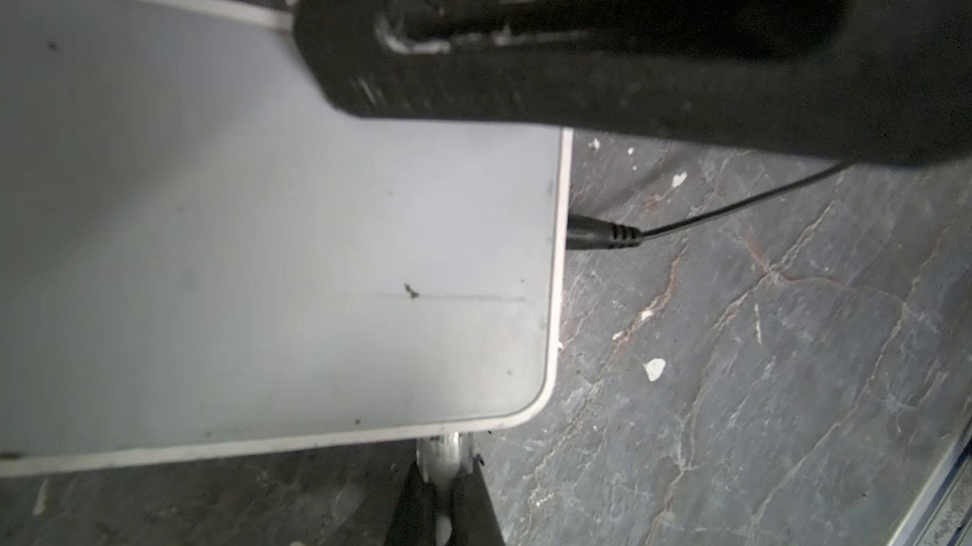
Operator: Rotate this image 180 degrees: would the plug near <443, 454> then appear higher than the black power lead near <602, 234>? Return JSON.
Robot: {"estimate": "yes"}
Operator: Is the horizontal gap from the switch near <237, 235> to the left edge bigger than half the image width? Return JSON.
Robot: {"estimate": "no"}
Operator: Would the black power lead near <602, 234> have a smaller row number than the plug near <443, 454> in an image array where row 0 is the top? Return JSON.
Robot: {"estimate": "yes"}
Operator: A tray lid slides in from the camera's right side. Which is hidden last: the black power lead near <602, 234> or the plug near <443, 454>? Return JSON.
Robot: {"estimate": "the plug"}
